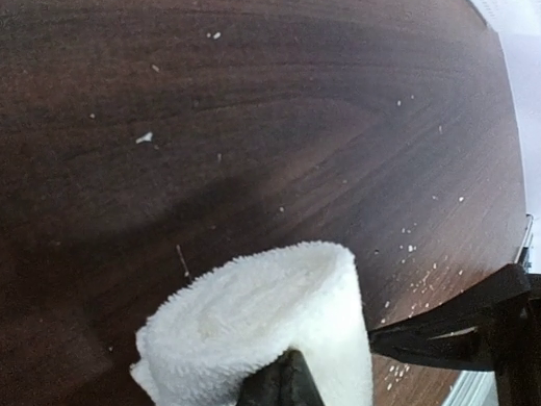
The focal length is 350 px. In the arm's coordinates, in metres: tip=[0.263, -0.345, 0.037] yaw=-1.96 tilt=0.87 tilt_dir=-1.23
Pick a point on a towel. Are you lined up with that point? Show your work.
Towel: pixel (277, 301)
Where the gripper would land, going straight down: (221, 339)
Offset right in the picture ≈ -0.004 m
Offset up in the picture ≈ 0.020 m
Picture right, in the arm's axes = (cos(yaw), sin(yaw)) = (cos(-1.96), sin(-1.96)) = (-0.379, -0.925)
Picture up, in the arm's axes = (-sin(yaw), cos(yaw)) = (0.925, -0.379)
Move = offset right × picture right + offset up × picture up = -0.004 × (-0.379, -0.925) + 0.020 × (0.925, -0.379) = (0.020, -0.004) m
Target = tip + move = (0.263, -0.345) + (0.020, -0.004) = (0.283, -0.349) m
Distance to move = √(0.020² + (-0.004)²) = 0.02040 m
Lined up (within 0.02 m)? 0.02040 ≥ 0.02, so no
